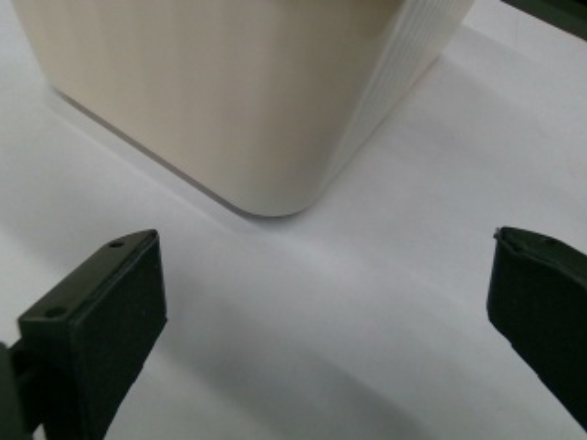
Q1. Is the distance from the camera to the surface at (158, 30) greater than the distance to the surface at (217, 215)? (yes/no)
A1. No

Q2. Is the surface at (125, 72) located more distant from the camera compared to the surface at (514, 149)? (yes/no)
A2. No

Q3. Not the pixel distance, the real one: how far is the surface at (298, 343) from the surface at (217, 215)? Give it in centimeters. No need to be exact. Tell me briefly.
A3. The distance is about 6cm.

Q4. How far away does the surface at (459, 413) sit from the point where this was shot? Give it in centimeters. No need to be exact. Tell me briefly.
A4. I'd say 13cm.

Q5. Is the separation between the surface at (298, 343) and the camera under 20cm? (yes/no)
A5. Yes

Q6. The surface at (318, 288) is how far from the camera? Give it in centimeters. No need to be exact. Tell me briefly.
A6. The camera is 14cm from the surface at (318, 288).

